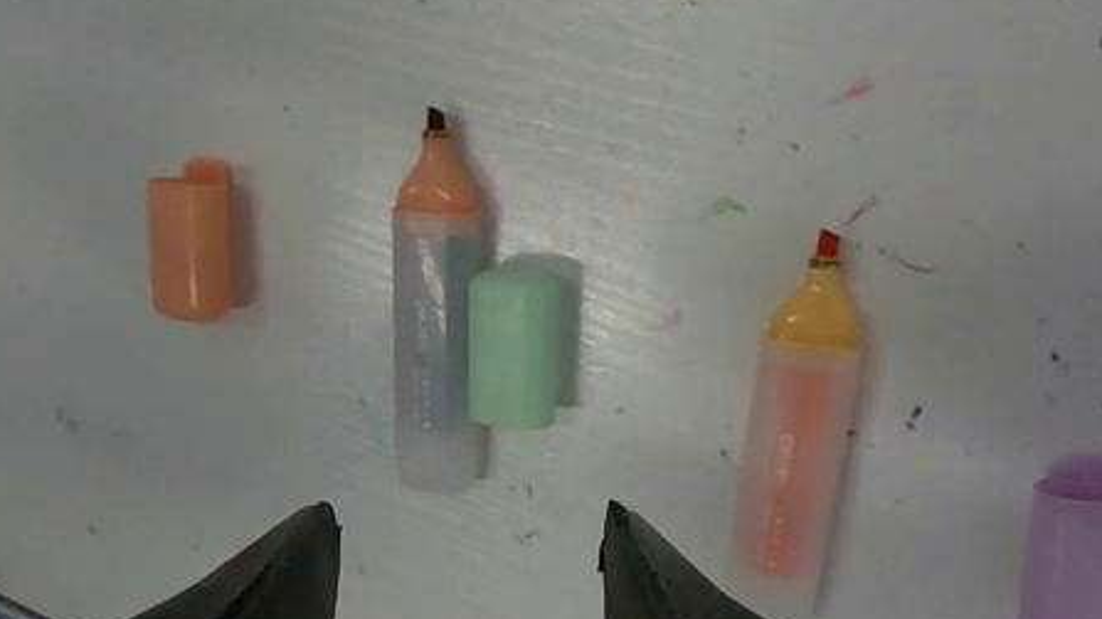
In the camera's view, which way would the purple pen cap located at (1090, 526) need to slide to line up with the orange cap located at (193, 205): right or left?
Left.
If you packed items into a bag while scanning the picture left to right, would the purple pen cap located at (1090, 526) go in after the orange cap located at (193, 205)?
Yes.
